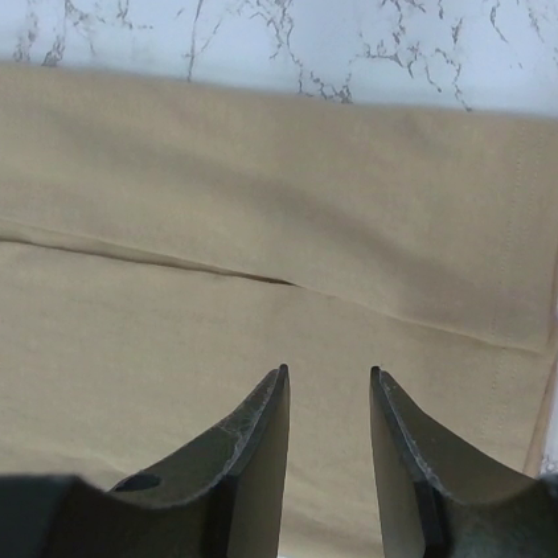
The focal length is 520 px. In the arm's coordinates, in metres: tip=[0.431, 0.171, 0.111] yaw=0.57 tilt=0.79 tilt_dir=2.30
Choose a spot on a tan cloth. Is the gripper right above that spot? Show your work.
Tan cloth: pixel (409, 220)
Where the gripper would land: (361, 336)
Gap right in the image ≈ 0.022 m
Gap up in the image ≈ 0.053 m
Image right, in the arm's axes = (cos(yaw), sin(yaw)) = (cos(0.57), sin(0.57)) = (0.842, 0.540)
Image up, in the arm's axes = (-sin(yaw), cos(yaw)) = (-0.540, 0.842)
Move = gap right × image right + gap up × image up = 0.022 × (0.842, 0.540) + 0.053 × (-0.540, 0.842) = (-0.010, 0.057) m
Target = tip + move = (0.431, 0.171) + (-0.010, 0.057) = (0.421, 0.228) m
Length of the move = √((-0.010)² + 0.057²) = 0.058 m
Lined up (within 0.02 m)? 0.058 ≥ 0.02, so no
